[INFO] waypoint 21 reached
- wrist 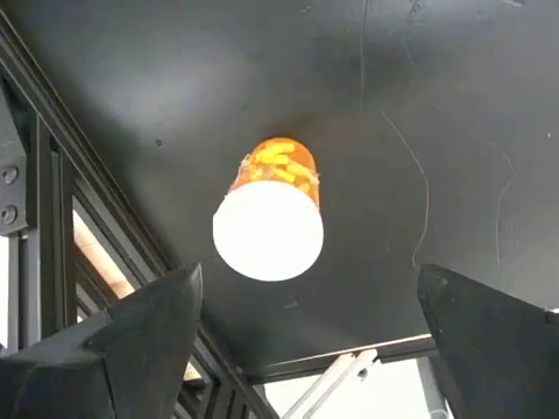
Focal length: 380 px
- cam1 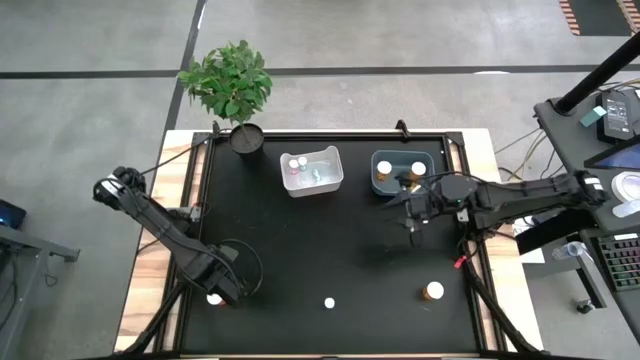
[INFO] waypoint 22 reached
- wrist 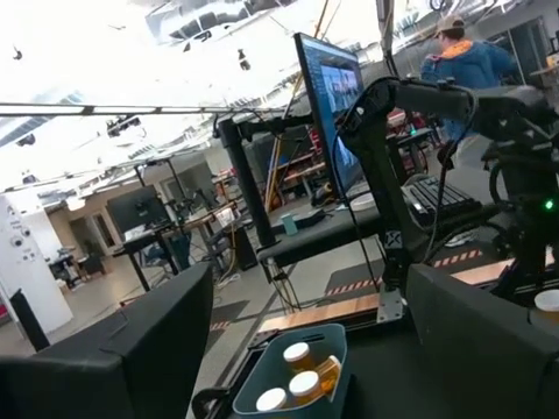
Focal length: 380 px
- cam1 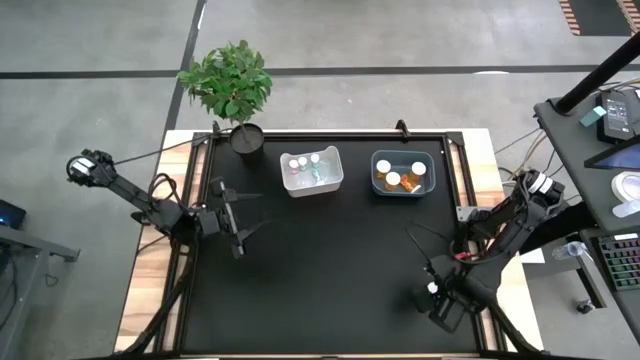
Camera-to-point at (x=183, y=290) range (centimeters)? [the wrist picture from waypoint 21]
8.8cm
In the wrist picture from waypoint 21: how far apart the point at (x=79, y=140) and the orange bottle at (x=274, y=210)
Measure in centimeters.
12.5cm
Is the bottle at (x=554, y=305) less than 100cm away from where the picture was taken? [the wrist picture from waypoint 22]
yes
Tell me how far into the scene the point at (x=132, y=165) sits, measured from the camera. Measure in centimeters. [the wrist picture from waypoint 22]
519.4cm
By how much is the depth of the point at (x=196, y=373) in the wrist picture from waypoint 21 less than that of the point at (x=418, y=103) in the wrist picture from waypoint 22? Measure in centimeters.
26.1cm
